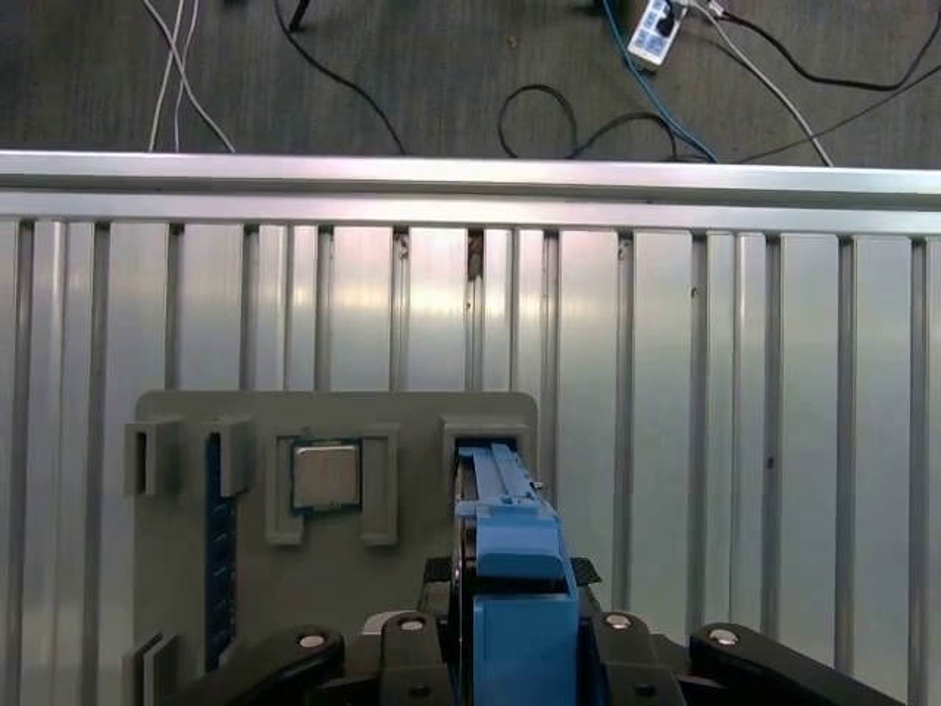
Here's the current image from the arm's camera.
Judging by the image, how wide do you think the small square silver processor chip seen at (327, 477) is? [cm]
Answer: It's about 3.2 centimeters across.
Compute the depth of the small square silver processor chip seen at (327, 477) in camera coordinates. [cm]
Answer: I'd say 28.9 centimeters.
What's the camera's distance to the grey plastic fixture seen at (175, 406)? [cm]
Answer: That's 29.9 centimeters.
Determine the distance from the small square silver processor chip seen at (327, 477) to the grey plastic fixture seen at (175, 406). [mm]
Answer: Looks like 88 millimeters.
